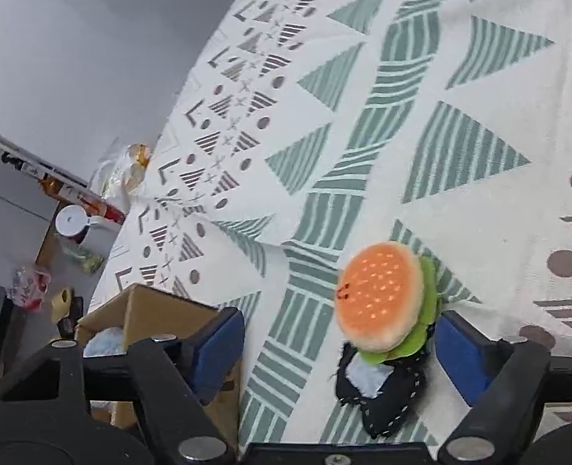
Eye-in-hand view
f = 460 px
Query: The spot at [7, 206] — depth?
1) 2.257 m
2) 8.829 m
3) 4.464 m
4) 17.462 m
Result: 1
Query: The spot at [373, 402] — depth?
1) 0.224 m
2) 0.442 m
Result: 1
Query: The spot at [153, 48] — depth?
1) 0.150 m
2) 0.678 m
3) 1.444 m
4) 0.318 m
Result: 3
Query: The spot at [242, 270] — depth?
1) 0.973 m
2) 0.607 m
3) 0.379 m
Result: 3
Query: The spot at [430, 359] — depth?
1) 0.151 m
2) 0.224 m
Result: 2
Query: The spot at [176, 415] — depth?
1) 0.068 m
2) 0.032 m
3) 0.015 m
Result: 1
